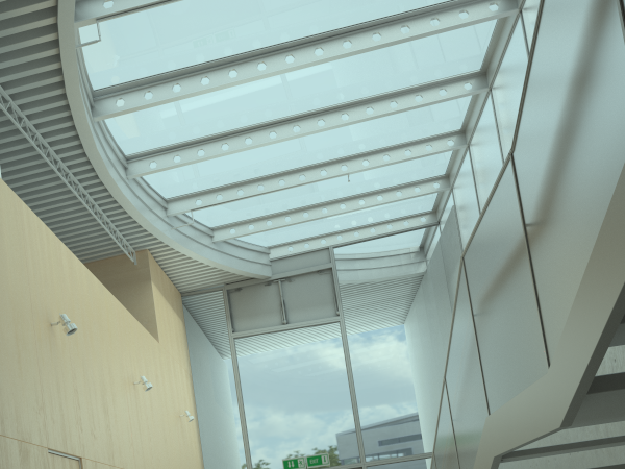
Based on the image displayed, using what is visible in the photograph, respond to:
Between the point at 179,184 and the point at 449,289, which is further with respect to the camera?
the point at 449,289

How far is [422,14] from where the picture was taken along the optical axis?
9.83 m

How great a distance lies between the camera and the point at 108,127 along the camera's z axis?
10.4 metres

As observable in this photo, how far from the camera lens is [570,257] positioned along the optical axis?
11.3 ft

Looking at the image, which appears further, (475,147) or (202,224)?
(202,224)

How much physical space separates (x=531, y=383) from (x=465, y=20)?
6.27 metres

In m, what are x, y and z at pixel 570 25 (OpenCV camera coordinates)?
(0.85, -0.66, 3.25)

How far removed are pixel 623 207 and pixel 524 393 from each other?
1.69 metres

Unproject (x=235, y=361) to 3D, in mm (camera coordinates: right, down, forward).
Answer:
(-1350, 2214, 15622)

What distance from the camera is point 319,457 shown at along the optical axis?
15009mm

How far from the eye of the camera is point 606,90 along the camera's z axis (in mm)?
2947

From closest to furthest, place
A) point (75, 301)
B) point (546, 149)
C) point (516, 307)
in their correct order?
point (546, 149)
point (516, 307)
point (75, 301)

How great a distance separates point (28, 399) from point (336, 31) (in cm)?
515

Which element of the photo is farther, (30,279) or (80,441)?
(80,441)

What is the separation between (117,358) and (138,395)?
3.06 ft

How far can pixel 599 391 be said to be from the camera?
11.9 feet

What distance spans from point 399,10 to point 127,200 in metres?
3.84

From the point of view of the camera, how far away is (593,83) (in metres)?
3.06

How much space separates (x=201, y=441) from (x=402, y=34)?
27.1 feet

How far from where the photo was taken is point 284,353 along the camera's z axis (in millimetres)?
15674

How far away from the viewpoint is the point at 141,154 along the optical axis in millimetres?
11288

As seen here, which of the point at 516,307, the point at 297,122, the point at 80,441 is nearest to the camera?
the point at 516,307

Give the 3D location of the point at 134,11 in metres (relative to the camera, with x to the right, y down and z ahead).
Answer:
(-1.52, -1.82, 8.04)
